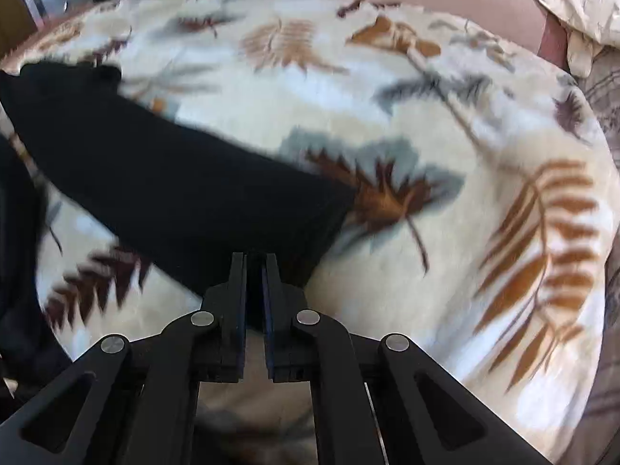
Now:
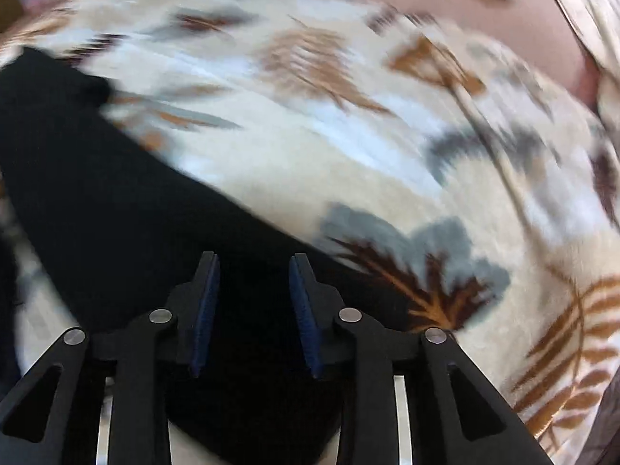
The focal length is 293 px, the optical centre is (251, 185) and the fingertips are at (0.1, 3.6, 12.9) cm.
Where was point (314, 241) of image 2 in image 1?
[278, 152]
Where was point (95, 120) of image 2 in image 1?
[112, 94]
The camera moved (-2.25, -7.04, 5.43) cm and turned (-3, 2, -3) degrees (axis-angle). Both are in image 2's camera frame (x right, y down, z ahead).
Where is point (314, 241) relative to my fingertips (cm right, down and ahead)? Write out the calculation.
In image 1: (278, 152)
Lens distortion: small
Corrected for the turn = (278, 152) rotated by (3, -2, 3) degrees = (270, 138)
Shift in y = 138 − 241 = -103 px
Pixels from centre = 138 − 185 = -47 px
Depth = (focal length × move down − pixels from centre × move ahead) ÷ shift = (293 × (-7.04) − (-47) × 5.43) ÷ (-103) = (-2062.72 − (-255.21)) ÷ (-103) = -1807.51 ÷ (-103) = 17.5 cm
Right of the camera ≈ 3.9 cm
Down from the camera ≈ 3.5 cm
Offset = (right, down, depth) − fingertips = (3.9, 3.5, 17.5) − (0.1, 3.6, 12.9) = (3.8, -0.1, 4.6) cm
Would closing now pinch that exact spot? no
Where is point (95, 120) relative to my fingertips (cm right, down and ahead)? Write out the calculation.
In image 1: (112, 94)
Lens distortion: too large to triangulate
Depth by eye ≈ 22.9 cm
Right of the camera ≈ -13.9 cm
Down from the camera ≈ -5.7 cm
Offset = (right, down, depth) − fingertips = (-13.9, -5.7, 22.9) − (0.1, 3.6, 12.9) = (-14.0, -9.3, 10.0) cm
Would closing now pinch that exact spot? no
